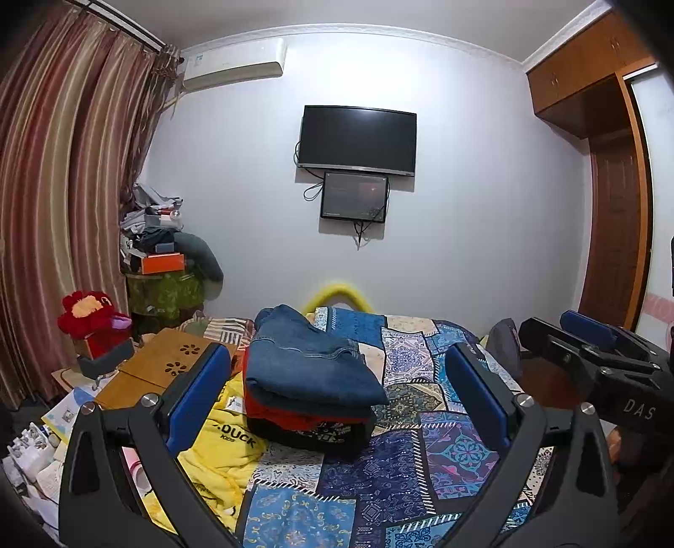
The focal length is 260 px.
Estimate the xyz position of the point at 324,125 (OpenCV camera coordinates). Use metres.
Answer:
(-0.079, -0.885, 1.391)

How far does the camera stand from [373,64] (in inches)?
53.05

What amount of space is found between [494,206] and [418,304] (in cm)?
86.0

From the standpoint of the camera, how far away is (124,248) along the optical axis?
1.210 m

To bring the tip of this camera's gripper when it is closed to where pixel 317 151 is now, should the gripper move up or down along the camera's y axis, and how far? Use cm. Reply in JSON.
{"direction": "up", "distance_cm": 75.3}

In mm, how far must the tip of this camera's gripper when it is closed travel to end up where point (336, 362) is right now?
356

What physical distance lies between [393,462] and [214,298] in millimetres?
1656

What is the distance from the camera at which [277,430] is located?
1.414ft

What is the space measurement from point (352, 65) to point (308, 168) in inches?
33.26

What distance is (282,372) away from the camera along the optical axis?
366 mm

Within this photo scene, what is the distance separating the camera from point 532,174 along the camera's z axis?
1422 millimetres

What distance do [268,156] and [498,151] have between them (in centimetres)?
158.2

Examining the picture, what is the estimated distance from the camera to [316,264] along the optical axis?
1621 mm

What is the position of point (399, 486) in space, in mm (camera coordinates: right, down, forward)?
(100, 347, 301)

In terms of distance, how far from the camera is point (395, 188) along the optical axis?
59.43 inches

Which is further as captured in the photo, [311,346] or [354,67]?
[354,67]

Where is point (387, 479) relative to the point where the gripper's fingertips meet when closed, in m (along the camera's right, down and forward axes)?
(0.084, 0.315, 0.194)

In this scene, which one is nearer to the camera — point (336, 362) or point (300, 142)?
point (336, 362)

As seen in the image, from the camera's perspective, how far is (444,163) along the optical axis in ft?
4.794

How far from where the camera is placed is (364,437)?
0.451 meters

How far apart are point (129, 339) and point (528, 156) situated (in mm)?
2643

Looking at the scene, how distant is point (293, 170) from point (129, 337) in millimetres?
1308

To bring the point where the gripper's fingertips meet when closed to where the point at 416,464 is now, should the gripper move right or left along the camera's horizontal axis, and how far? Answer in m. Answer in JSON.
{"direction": "right", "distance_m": 0.141}

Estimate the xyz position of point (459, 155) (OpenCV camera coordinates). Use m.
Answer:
(0.802, -0.763, 1.444)

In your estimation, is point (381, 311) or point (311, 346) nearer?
point (311, 346)
